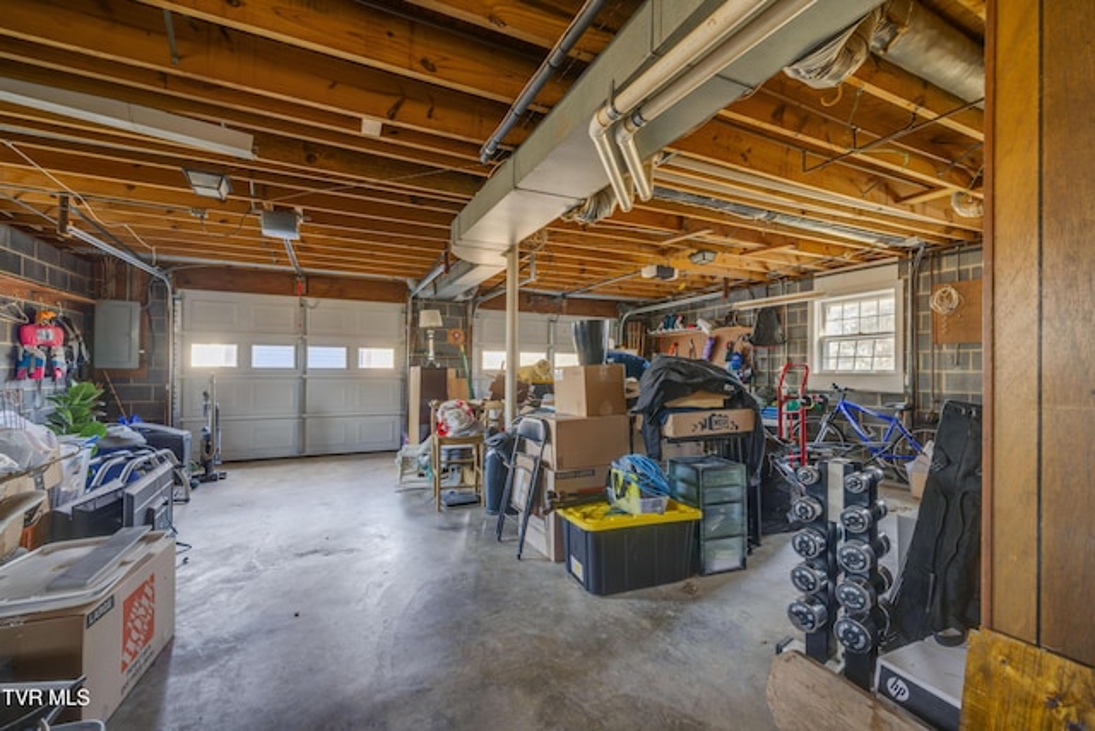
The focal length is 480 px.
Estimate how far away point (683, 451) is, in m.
3.653
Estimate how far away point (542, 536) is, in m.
3.334
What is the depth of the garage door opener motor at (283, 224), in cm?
389.6
